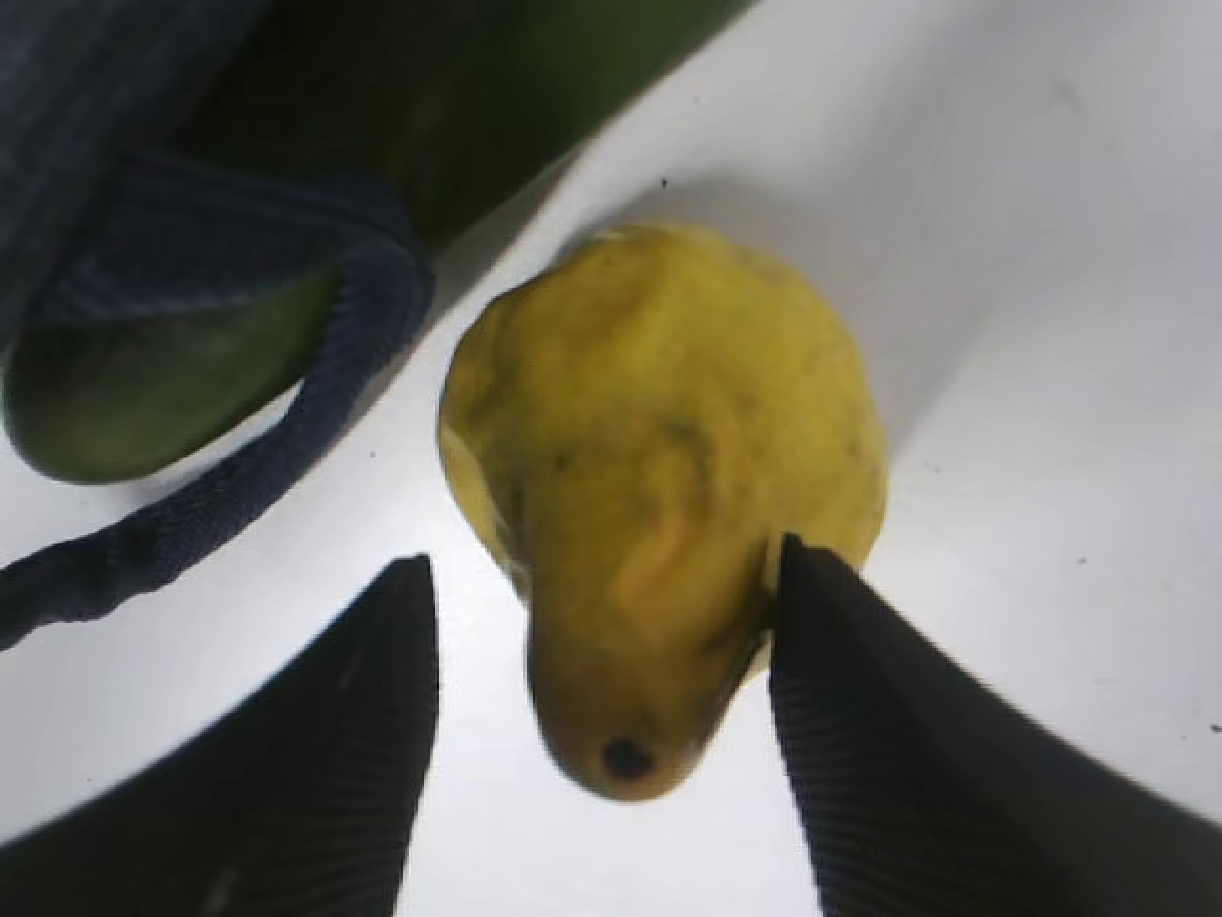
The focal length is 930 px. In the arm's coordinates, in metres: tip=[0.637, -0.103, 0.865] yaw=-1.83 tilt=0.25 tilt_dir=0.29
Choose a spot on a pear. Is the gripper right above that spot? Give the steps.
Pear: at (659, 518)
Spot straight below the gripper: (606, 620)
Offset right in the picture: about 0.007 m
Offset up in the picture: about 0.015 m
Picture right, in the arm's axes = (cos(yaw), sin(yaw)) = (cos(-1.83), sin(-1.83)) = (-0.256, -0.967)
Picture up, in the arm's axes = (-sin(yaw), cos(yaw)) = (0.967, -0.256)
Move = offset right * picture right + offset up * picture up = 0.007 * (-0.256, -0.967) + 0.015 * (0.967, -0.256) = (0.013, -0.011) m
Target = tip + move = (0.637, -0.103) + (0.013, -0.011) = (0.650, -0.114) m
Length of the move = sqrt(0.013^2 + (-0.011)^2) = 0.017 m
Lined up (within 0.02 m)? 0.017 < 0.02, so yes
